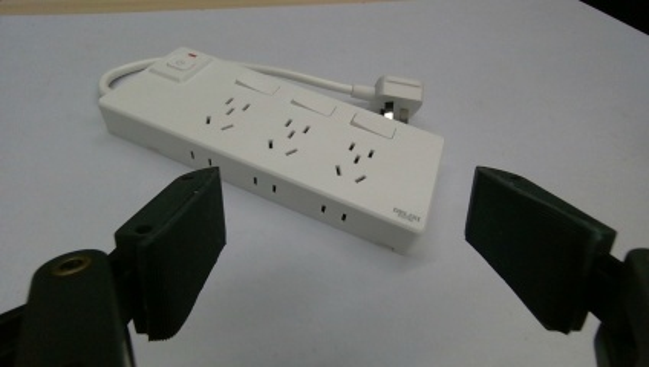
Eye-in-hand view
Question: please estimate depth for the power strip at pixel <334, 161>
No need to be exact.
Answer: approximately 0.20 meters

